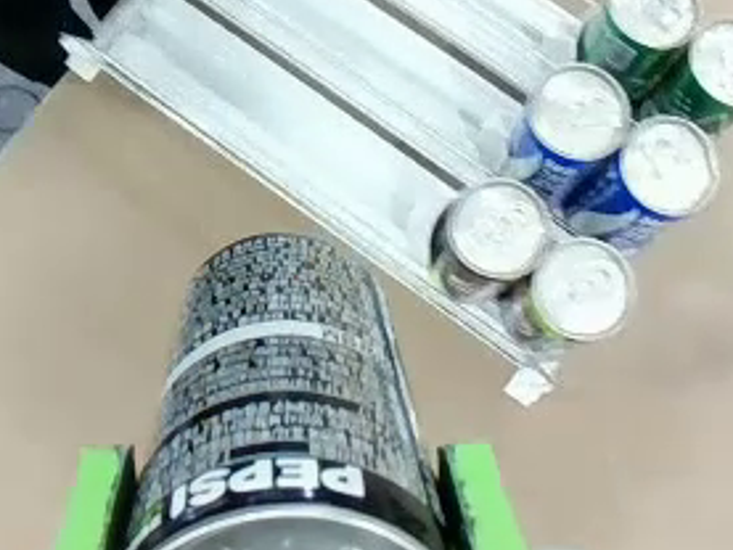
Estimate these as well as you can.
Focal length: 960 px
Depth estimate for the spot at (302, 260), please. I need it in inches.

7.3 inches

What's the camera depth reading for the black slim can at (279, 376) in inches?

5.5 inches

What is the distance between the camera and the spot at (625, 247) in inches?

22.2 inches

